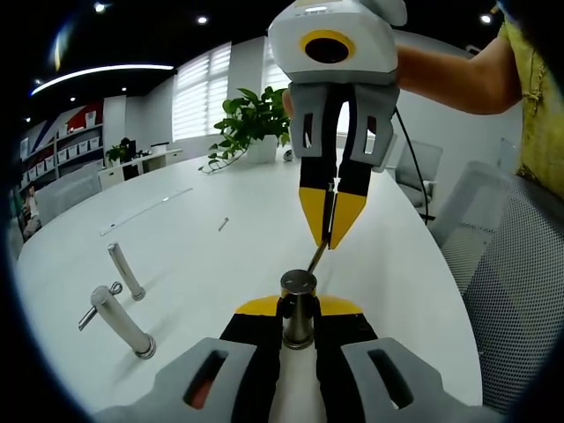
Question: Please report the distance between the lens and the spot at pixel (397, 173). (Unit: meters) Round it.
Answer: 1.68 m

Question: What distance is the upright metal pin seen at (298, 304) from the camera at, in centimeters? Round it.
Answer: 9 cm

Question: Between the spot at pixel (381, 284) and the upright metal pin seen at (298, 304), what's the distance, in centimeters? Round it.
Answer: 12 cm

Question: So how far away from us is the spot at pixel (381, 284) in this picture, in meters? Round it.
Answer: 0.17 m

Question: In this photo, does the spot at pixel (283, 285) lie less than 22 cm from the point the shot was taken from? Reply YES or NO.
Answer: YES

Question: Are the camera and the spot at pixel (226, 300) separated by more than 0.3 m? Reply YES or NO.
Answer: NO

